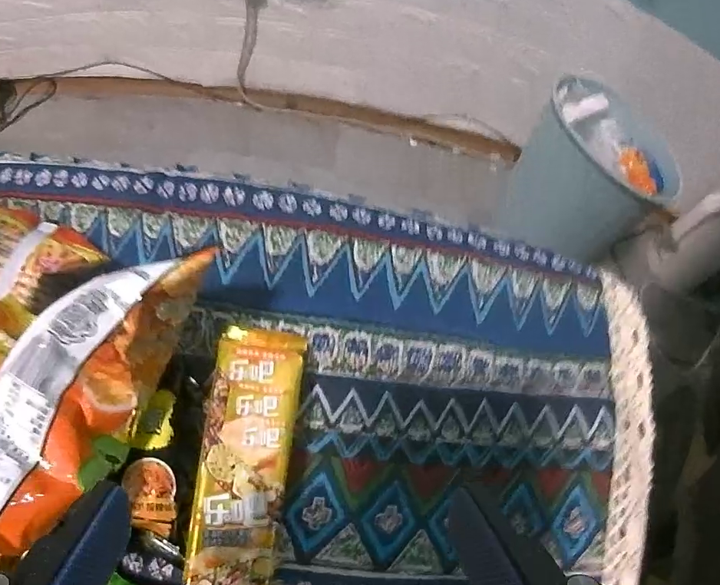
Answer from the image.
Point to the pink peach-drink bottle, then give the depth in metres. This photo doesn't show any pink peach-drink bottle.
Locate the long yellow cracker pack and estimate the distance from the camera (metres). column 236, row 530, 0.177 m
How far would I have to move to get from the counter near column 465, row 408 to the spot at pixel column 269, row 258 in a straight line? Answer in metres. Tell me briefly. Around 0.133 m, point to point.
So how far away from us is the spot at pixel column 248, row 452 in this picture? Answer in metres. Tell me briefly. Maybe 0.195 m.
